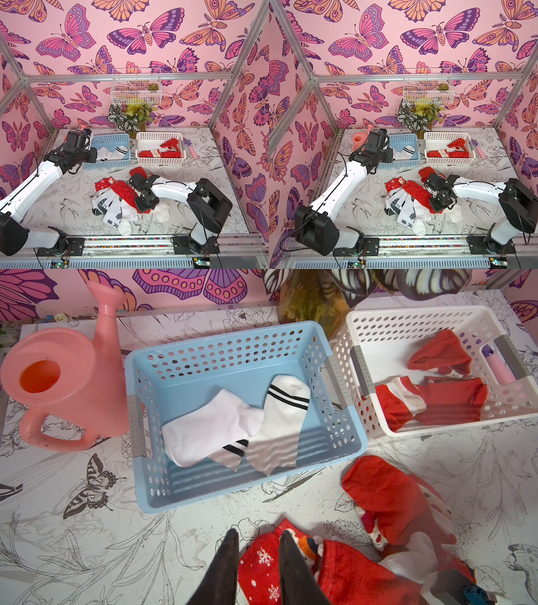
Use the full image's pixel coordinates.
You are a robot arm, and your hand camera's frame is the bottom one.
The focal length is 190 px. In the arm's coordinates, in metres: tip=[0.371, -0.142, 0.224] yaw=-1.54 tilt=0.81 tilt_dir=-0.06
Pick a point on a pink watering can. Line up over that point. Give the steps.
Pink watering can: pixel (58, 392)
Spot straight below the gripper: (246, 515)
Offset right in the image ≈ -0.209 m
Offset up in the image ≈ 0.125 m
Image right, in the arm's axes = (cos(yaw), sin(yaw)) = (cos(-1.54), sin(-1.54)) = (0.031, -1.000)
Image up, in the arm's axes = (-sin(yaw), cos(yaw)) = (1.000, 0.031)
Move = offset right × image right + offset up × image up = -0.209 × (0.031, -1.000) + 0.125 × (1.000, 0.031) = (0.119, 0.213) m
New position = tip + move = (0.371, -0.142) + (0.119, 0.213) = (0.490, 0.071) m
Distance to move = √(0.119² + 0.213²) = 0.244 m
Already lined up (within 0.02 m)? 0.244 ≥ 0.02, so no
